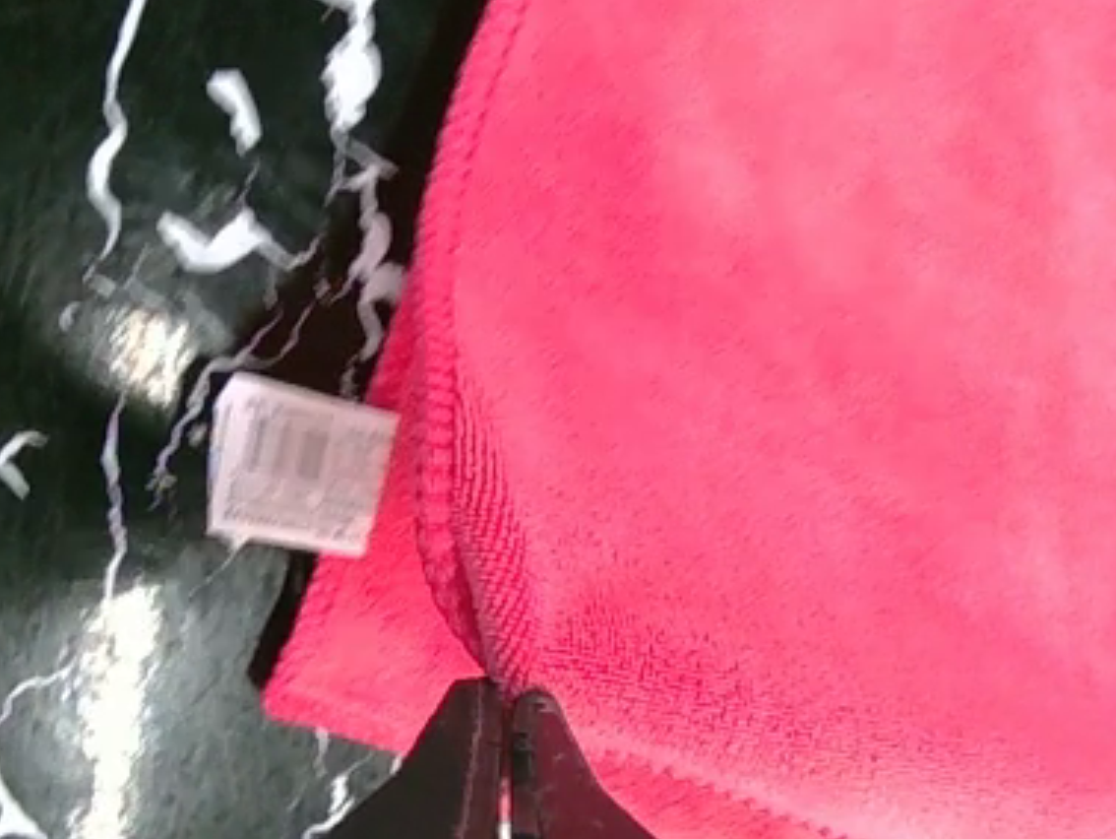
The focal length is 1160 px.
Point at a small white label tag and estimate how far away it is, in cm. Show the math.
Pixel: (299, 462)
Opposite edges: (210, 451), (381, 485)
Apparent size = √((381 − 210)² + (485 − 451)²) = 174 px
True size ≈ 3.0 cm
Distance = focal length × true size ÷ apparent size = 1160 × 3.0 ÷ 174 = 20.0 cm
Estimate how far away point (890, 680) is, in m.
0.213
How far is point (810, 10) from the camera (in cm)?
20.6
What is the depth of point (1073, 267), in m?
0.242
